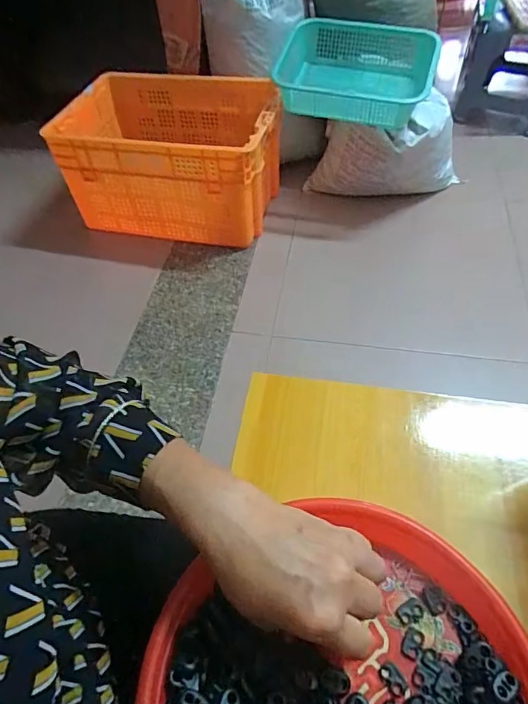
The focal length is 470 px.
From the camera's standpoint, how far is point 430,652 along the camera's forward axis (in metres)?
0.310

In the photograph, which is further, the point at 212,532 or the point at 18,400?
the point at 18,400

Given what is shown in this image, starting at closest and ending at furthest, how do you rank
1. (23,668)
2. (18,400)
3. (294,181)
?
1. (23,668)
2. (18,400)
3. (294,181)

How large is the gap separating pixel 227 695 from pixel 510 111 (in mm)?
2006

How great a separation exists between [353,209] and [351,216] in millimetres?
55

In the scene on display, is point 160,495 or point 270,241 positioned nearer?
point 160,495

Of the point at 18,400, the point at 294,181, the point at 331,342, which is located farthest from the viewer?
the point at 294,181

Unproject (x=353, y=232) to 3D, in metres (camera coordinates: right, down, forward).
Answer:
(0.259, -0.351, 1.369)

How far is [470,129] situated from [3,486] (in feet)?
6.563

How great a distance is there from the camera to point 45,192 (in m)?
1.684

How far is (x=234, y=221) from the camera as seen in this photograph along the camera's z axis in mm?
1279

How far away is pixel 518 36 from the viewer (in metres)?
1.564

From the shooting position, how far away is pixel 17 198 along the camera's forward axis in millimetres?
1704

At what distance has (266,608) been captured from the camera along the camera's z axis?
0.262 meters

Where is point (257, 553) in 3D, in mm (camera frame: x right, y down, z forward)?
(-4, 116, 269)

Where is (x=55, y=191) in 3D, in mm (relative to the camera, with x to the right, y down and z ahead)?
(-775, -596, 1690)

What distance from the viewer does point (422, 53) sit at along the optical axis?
1284 mm

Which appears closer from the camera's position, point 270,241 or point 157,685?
point 157,685

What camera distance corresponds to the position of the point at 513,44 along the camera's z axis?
1608 millimetres

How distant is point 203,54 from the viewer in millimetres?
1455

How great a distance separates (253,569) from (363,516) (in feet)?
0.365

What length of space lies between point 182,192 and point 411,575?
109.8 centimetres

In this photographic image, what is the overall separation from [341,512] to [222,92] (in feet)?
4.485
